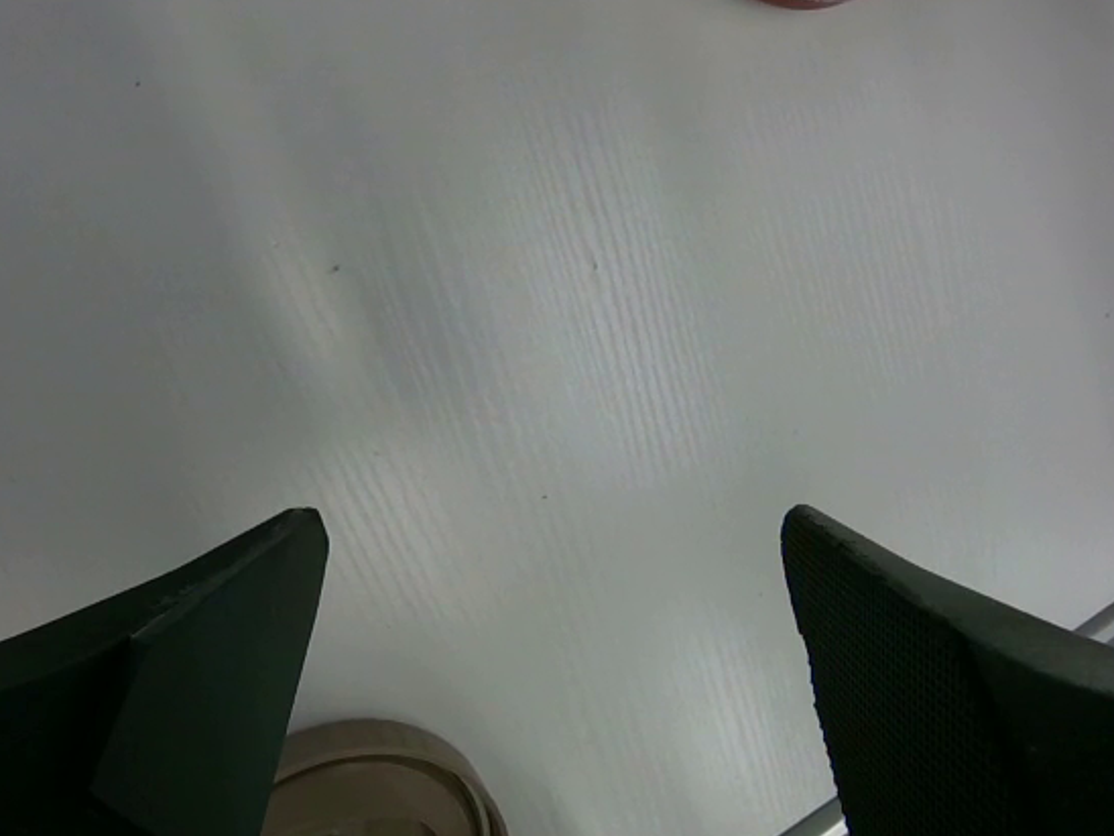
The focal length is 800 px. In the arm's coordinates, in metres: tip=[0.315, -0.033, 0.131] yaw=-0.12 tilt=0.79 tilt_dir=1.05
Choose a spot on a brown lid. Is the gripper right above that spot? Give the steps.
Brown lid: at (383, 822)
Going straight down, the gripper lands at: (418, 434)
Error right in the picture ≈ -0.018 m
Error up in the picture ≈ -0.136 m
Picture right, in the arm's axes = (cos(yaw), sin(yaw)) = (cos(-0.12), sin(-0.12)) = (0.993, -0.120)
Picture up, in the arm's axes = (-sin(yaw), cos(yaw)) = (0.120, 0.993)
Move = error right · picture right + error up · picture up = -0.018 · (0.993, -0.120) + (-0.136) · (0.120, 0.993) = (-0.034, -0.133) m
New position = tip + move = (0.315, -0.033) + (-0.034, -0.133) = (0.281, -0.166) m
Distance to move = √((-0.034)² + (-0.133)²) = 0.137 m
Lined up (within 0.02 m)? 0.137 ≥ 0.02, so no
